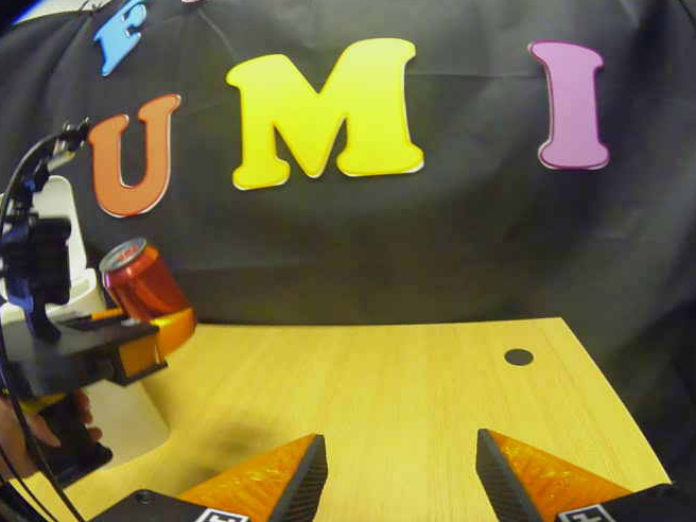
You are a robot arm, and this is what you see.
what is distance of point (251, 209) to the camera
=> I'd estimate 64.0 cm.
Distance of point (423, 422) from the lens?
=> Looks like 42.5 cm.
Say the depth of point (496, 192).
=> It's about 56.3 cm away.
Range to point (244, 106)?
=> The depth is 57.6 cm.
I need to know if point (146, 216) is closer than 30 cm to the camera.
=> no
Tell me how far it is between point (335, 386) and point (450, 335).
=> roughly 26.7 cm
